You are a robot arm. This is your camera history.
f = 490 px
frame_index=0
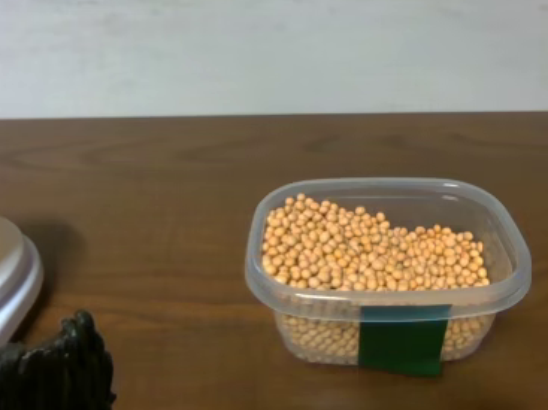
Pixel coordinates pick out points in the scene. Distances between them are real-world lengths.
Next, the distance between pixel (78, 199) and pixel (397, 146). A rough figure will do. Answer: 0.33 m.
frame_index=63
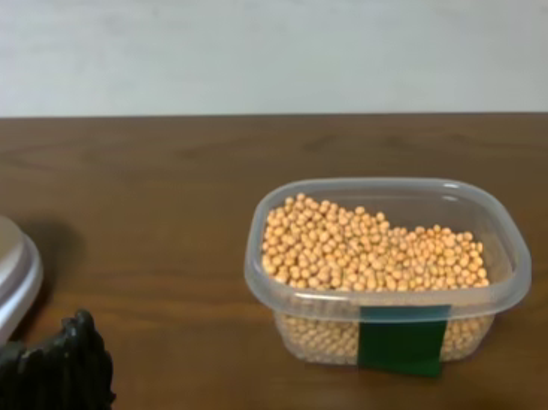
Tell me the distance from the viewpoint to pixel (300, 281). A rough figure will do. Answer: 0.26 m.
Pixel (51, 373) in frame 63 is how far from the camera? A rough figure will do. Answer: 0.09 m.
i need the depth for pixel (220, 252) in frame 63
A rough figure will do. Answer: 0.39 m.
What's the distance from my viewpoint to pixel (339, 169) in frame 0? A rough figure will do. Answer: 0.49 m.
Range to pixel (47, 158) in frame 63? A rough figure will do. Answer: 0.55 m.
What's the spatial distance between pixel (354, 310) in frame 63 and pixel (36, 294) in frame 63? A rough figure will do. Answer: 0.24 m.
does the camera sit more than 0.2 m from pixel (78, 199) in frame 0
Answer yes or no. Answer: Yes.
